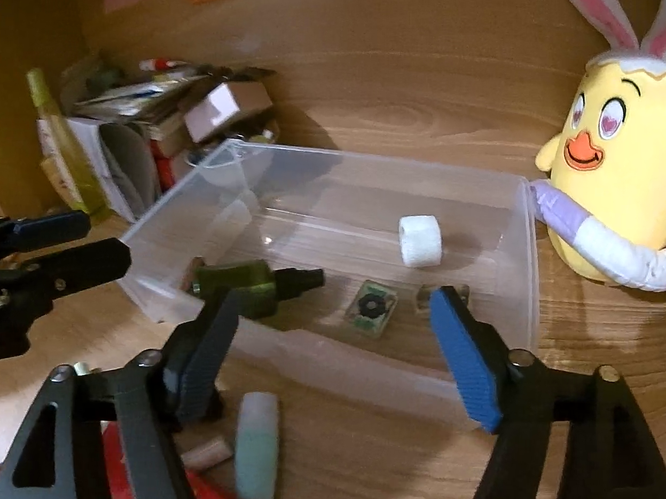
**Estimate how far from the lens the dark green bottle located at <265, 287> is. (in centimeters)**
Depth: 20.4 centimeters.

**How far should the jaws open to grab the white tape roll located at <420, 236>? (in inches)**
About 1.2 inches across.

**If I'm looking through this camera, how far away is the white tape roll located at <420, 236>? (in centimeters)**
Somewhere near 22.8 centimeters.

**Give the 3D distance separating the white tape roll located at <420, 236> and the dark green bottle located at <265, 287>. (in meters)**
Estimated: 0.112 meters.

